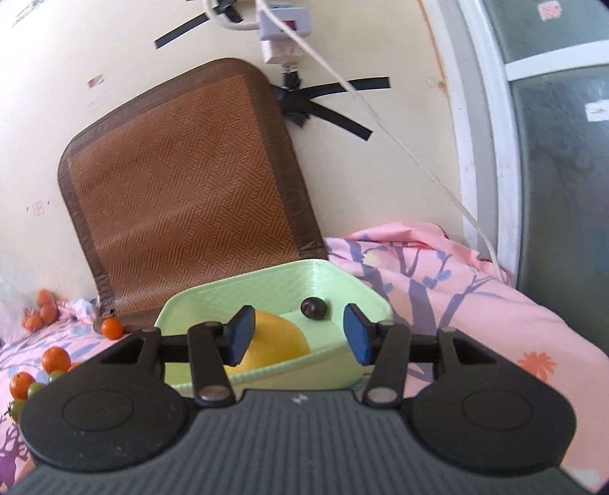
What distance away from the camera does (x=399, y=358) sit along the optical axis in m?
0.07

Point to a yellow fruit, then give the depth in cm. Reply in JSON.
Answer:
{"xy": [277, 342], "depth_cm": 16.0}

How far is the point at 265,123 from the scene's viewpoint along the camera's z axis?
34.6cm

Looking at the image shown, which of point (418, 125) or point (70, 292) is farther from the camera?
point (70, 292)

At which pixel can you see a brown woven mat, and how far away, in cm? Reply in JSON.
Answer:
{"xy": [183, 213], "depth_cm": 36.9}

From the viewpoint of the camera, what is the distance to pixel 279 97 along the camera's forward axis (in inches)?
13.73

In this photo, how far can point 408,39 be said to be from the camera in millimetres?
338

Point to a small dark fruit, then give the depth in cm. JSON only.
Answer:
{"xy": [313, 308], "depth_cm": 27.0}

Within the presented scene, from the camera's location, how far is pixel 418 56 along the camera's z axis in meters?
0.35

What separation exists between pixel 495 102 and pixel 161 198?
47.9 cm

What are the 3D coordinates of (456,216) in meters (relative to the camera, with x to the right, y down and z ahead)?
(0.262, -0.045, 0.418)

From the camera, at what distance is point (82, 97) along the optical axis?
0.32 m

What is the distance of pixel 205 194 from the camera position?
0.37 m

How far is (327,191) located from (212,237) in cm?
17.3

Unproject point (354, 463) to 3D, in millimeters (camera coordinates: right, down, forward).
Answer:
(10, 38, 37)

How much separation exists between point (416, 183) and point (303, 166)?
17.6cm

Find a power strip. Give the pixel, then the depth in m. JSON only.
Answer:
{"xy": [300, 19], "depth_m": 0.274}

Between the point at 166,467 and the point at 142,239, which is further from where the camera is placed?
the point at 142,239

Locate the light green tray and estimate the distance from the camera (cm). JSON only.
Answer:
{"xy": [265, 277], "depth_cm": 30.4}

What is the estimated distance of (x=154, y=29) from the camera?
1.006ft

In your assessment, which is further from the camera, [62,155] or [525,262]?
[62,155]

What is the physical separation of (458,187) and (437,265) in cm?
16.2
